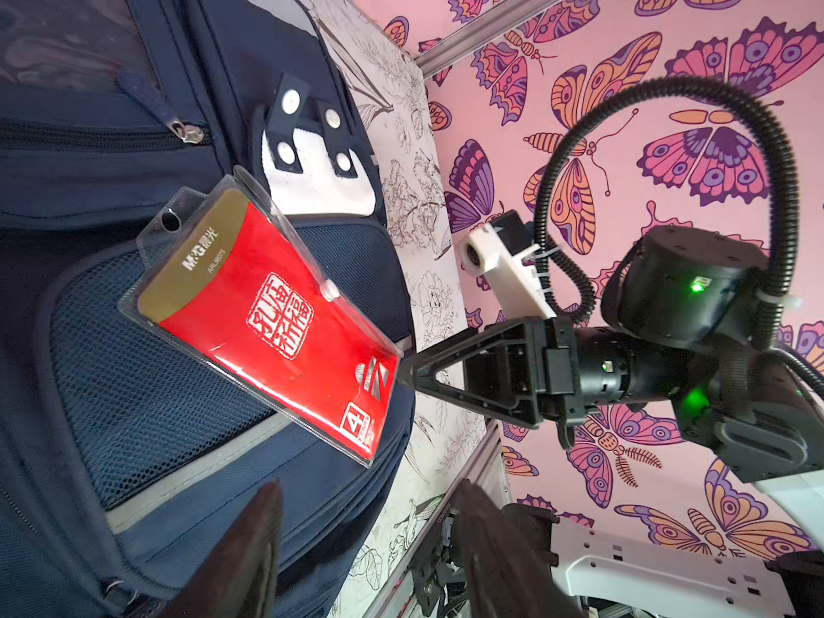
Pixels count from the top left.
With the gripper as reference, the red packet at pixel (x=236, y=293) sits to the left.
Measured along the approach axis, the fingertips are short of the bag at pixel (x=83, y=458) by 31 mm.
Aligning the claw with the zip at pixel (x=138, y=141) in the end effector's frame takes 116 mm to the left and 77 mm up.
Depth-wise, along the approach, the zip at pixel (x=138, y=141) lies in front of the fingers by 136 mm.
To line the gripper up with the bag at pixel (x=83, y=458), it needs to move 104 mm to the left.
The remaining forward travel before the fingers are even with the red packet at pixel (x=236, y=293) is 61 mm.
